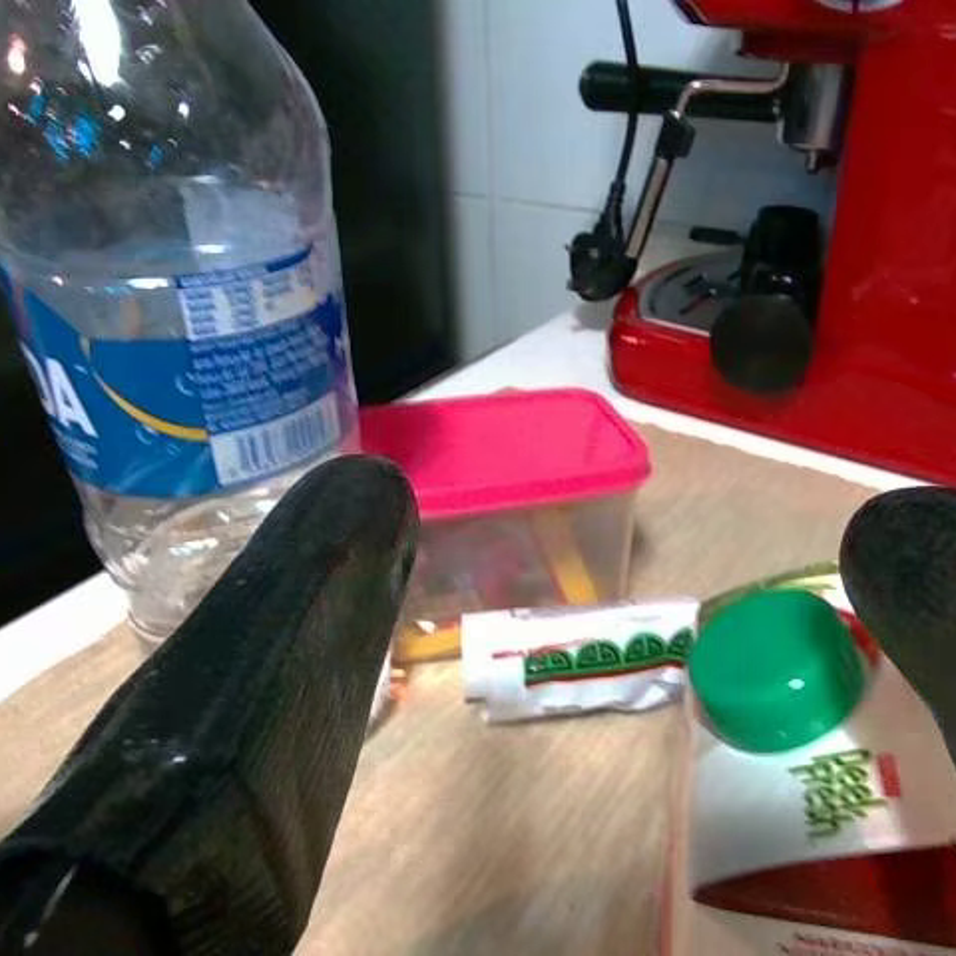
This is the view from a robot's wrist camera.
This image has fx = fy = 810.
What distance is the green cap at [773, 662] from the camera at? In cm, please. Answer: 13.3 centimeters
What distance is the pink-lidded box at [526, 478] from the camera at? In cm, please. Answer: 23.3 centimeters
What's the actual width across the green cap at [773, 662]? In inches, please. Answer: 1.1 inches
